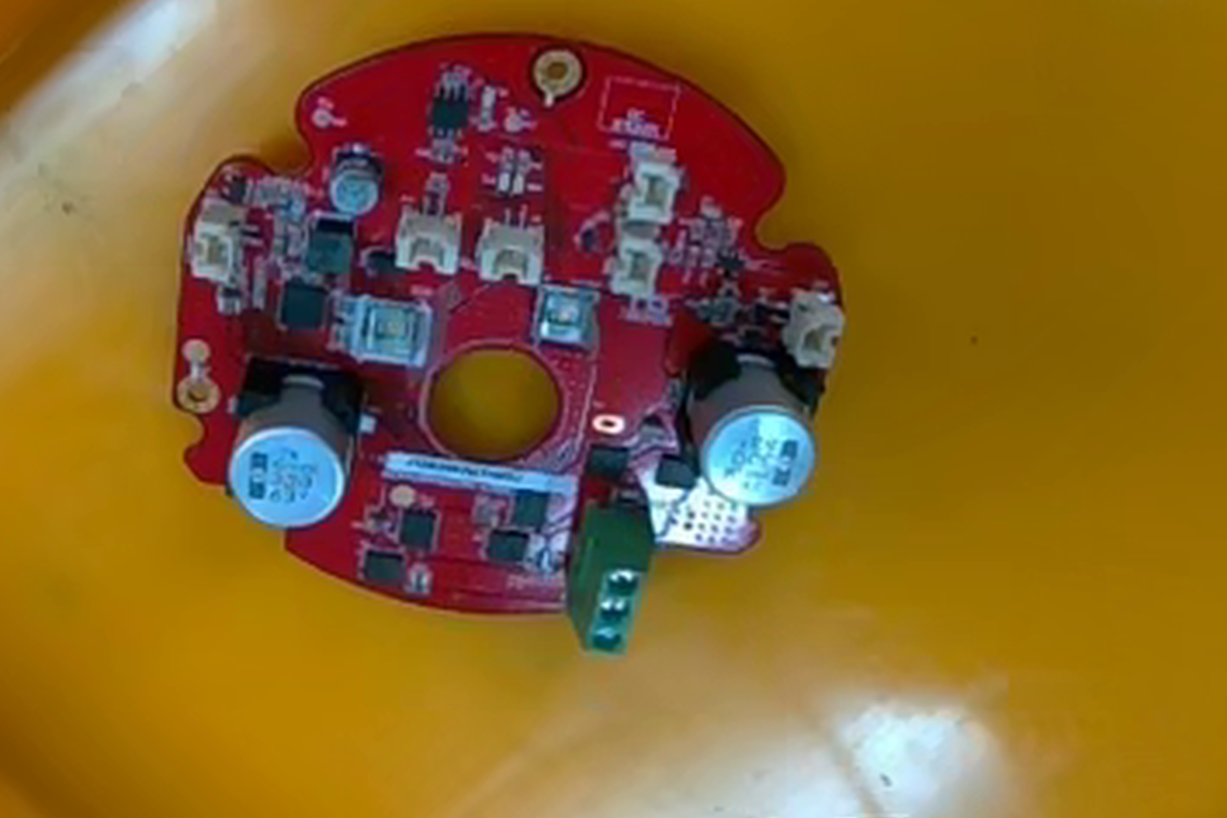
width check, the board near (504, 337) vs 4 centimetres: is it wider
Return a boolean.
true

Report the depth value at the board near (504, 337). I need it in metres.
roughly 0.190 metres

